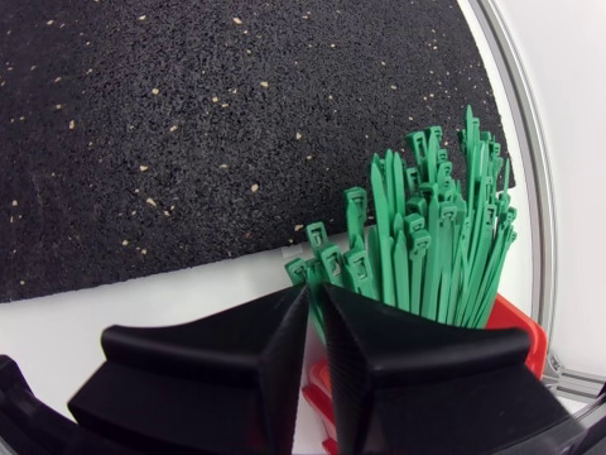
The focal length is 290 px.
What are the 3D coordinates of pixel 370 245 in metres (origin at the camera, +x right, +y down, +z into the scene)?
(0.027, 0.007, 0.113)

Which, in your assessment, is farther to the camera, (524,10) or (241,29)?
(524,10)

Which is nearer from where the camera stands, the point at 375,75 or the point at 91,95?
the point at 91,95

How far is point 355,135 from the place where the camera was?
203 millimetres

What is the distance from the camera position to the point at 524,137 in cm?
33.2

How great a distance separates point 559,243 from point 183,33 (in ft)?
1.85

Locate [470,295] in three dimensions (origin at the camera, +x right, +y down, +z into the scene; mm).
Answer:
(105, 44, 156)

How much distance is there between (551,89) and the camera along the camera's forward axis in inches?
11.32

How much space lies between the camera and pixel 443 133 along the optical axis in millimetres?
243

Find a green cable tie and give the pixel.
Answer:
(313, 307)

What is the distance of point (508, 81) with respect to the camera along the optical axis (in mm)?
326

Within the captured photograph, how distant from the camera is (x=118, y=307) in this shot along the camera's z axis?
0.480ft

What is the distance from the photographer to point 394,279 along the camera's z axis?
0.12 m

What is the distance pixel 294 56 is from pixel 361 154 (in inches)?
3.54

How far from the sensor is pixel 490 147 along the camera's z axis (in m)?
0.13

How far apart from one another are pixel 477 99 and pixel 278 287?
308 mm

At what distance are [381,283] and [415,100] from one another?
0.629ft

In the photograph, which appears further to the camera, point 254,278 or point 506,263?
point 506,263
